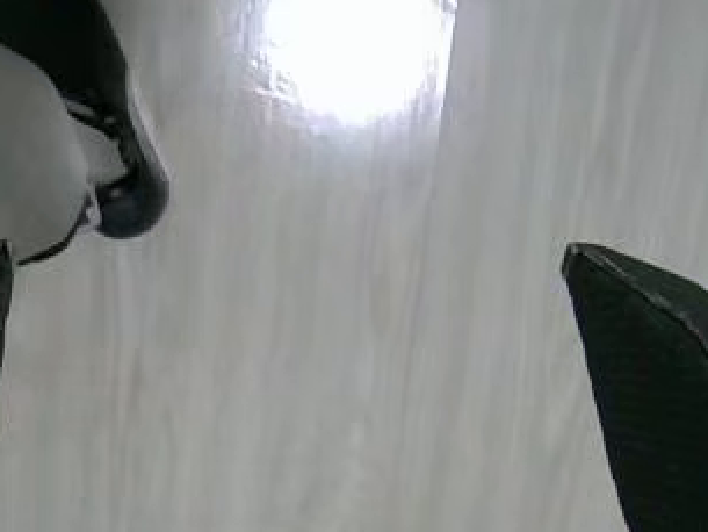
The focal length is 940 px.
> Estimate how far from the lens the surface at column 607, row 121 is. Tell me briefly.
About 0.638 m.
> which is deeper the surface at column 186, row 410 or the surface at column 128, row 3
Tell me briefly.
I'd go with the surface at column 186, row 410.
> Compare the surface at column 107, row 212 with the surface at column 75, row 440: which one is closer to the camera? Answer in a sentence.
It looks like the surface at column 107, row 212 is nearer.
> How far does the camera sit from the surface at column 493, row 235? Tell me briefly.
Its depth is about 0.655 m.
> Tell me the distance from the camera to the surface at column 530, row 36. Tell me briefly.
Approximately 0.618 m.
